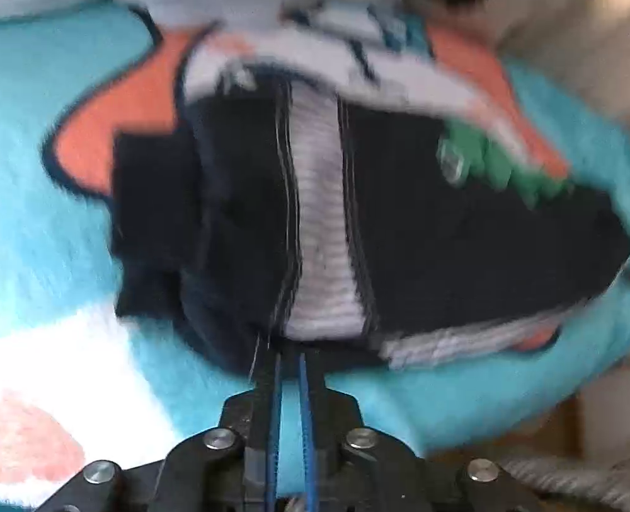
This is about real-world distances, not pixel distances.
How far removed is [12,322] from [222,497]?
15.1 centimetres

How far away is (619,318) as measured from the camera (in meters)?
0.354

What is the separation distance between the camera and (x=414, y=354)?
21.2 cm

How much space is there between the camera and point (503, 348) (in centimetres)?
25.3

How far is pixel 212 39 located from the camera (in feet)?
0.836

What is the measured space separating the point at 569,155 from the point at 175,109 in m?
0.482

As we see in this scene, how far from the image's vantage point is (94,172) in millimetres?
183

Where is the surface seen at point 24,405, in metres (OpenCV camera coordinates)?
(-0.134, 0.070, 0.133)

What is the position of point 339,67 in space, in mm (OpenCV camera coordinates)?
(22, -156, 294)

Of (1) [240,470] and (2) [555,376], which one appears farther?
(2) [555,376]

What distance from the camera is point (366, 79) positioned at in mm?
301

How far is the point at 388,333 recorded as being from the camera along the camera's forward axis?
0.199 m

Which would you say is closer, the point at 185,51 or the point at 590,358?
the point at 185,51

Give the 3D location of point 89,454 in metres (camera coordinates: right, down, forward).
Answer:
(-0.102, 0.092, 0.139)

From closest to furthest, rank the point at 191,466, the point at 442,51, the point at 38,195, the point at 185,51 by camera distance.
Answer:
the point at 191,466, the point at 38,195, the point at 185,51, the point at 442,51

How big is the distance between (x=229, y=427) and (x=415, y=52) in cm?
38.2

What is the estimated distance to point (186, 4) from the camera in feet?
0.782

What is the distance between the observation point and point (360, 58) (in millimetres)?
310

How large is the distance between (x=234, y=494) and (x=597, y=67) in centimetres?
76.1

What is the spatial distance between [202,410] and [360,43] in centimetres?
32.4

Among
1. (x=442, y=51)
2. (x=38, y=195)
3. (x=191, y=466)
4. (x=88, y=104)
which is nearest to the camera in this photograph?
(x=191, y=466)

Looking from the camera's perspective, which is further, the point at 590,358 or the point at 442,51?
the point at 442,51

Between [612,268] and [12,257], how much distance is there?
0.443 meters
